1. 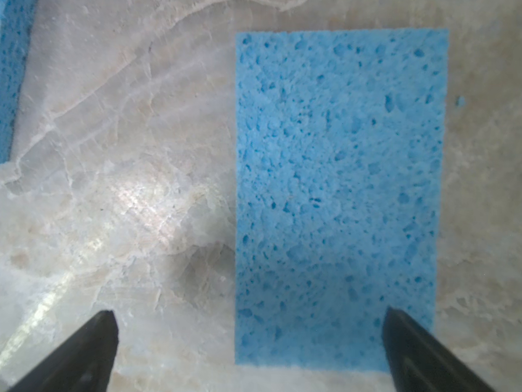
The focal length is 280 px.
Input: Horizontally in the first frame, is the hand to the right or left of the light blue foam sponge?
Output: left
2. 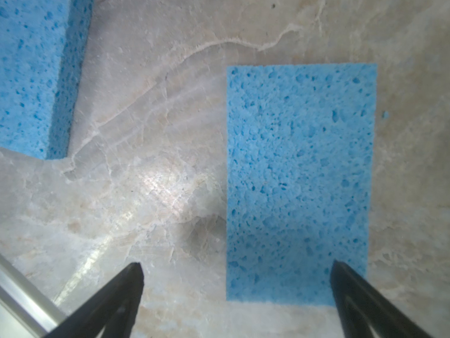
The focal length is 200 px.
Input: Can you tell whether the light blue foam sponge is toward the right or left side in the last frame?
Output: right
